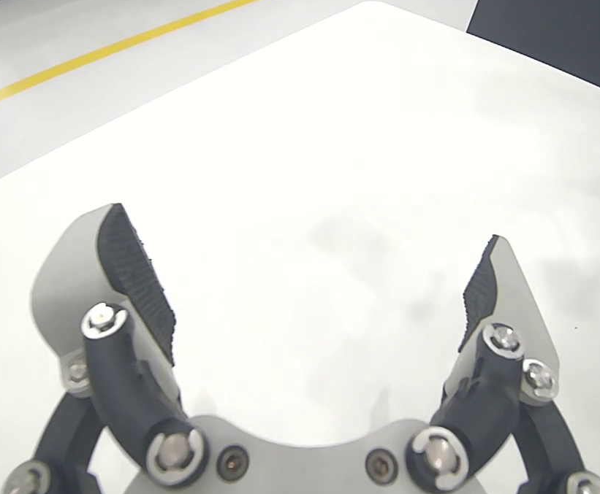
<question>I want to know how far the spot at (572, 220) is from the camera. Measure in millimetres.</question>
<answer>Approx. 329 mm.</answer>
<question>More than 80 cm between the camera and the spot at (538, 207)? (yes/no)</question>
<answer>No.</answer>
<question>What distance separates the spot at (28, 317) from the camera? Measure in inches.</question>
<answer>Approx. 10.5 in.</answer>
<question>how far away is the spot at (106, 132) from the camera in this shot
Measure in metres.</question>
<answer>Approx. 0.386 m.</answer>
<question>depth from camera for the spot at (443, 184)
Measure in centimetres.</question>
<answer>Approx. 35.4 cm.</answer>
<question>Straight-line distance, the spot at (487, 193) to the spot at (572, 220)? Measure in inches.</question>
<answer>Approx. 3.3 in.</answer>
